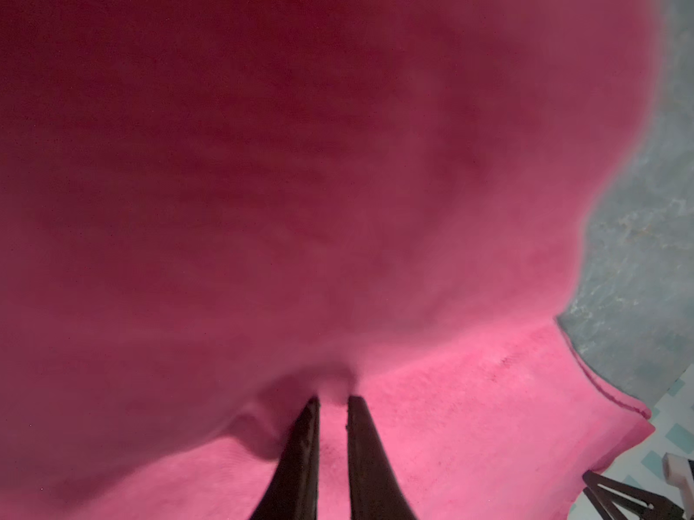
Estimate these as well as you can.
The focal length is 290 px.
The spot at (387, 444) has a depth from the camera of 0.130 meters.
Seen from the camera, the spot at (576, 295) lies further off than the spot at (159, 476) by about 0.076 meters.
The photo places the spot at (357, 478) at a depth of 0.068 meters.
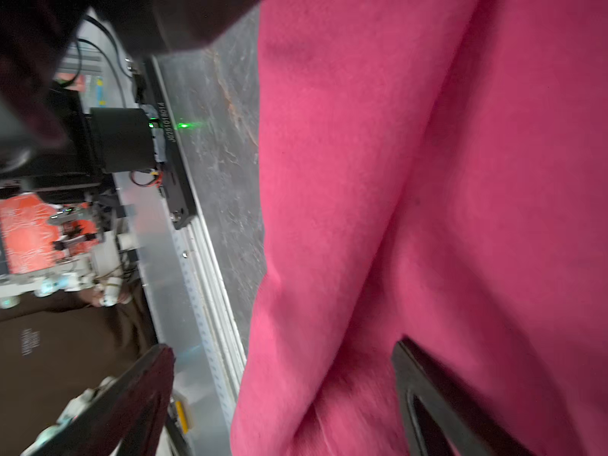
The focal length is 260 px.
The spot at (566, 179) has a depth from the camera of 0.062 meters.
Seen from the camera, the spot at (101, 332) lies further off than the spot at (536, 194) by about 0.761 meters.
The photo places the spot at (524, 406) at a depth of 0.071 meters.
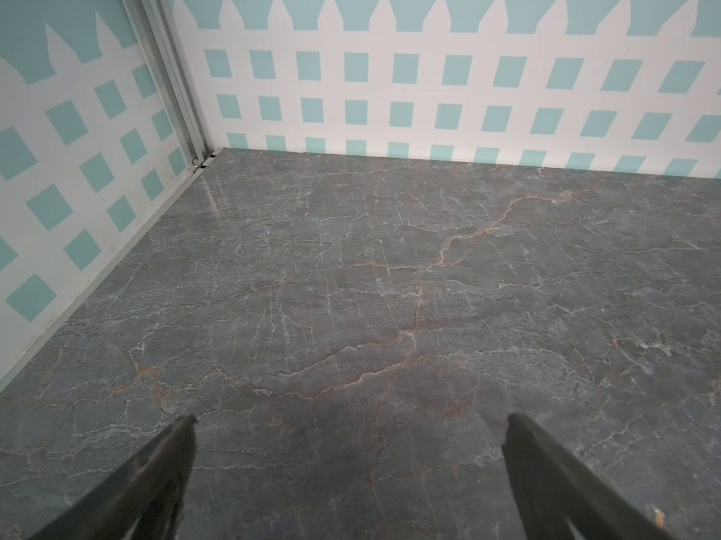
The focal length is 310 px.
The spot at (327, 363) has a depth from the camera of 0.213 meters.
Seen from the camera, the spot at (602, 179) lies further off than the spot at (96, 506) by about 0.308 meters.
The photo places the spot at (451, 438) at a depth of 0.183 meters.
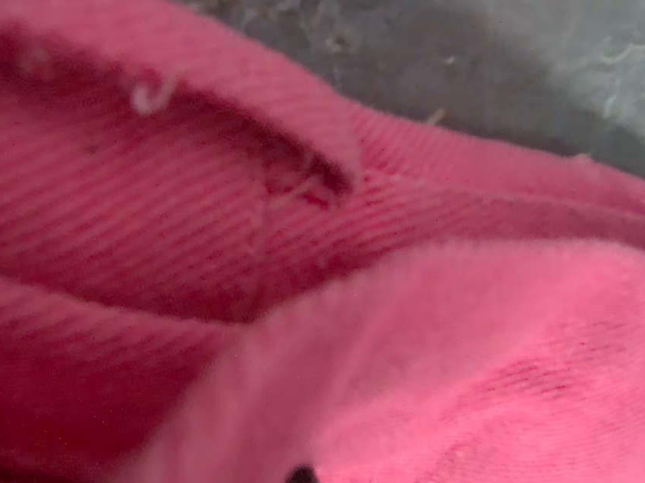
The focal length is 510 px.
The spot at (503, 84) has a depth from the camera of 0.089 meters.
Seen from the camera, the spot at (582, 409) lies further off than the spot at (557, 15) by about 0.040 meters.
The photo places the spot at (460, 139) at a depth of 0.088 meters.
